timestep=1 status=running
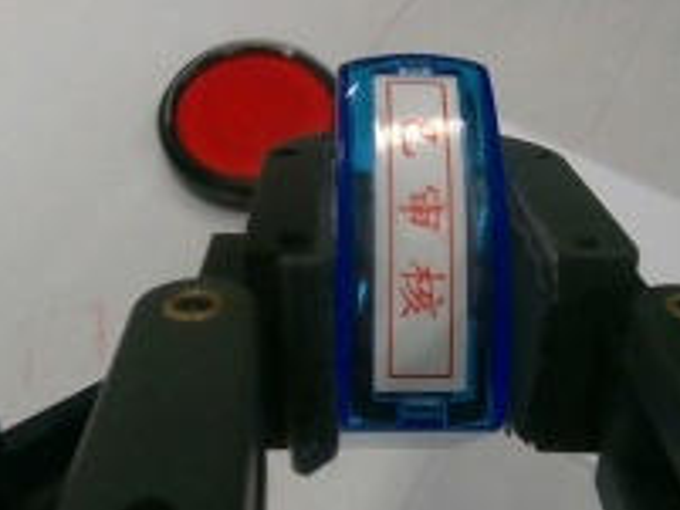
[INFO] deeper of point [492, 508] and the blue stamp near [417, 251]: point [492, 508]
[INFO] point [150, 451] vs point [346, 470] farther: point [346, 470]
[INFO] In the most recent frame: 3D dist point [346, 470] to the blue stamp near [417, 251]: 5 in
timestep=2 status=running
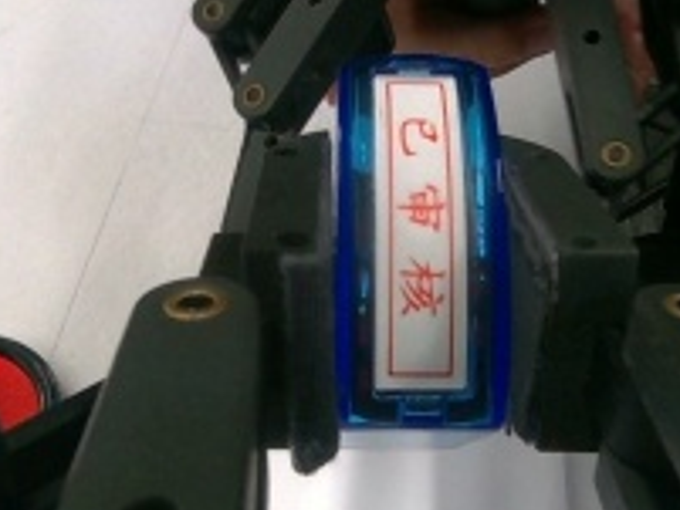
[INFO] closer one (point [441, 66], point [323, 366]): point [323, 366]
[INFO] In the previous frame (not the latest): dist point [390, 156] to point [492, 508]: 6 in
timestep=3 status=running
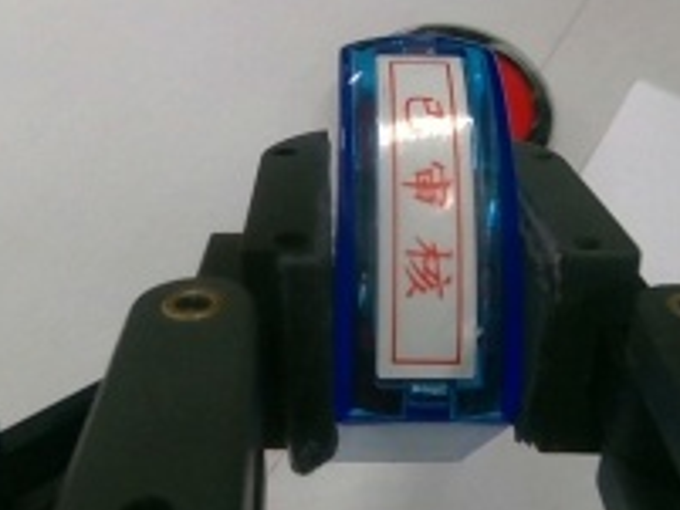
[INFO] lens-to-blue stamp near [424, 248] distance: 4 in
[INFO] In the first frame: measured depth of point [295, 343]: 4 in
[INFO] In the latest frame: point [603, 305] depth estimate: 3 in
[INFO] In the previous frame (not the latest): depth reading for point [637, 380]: 3 in
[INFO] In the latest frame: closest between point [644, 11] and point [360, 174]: point [360, 174]
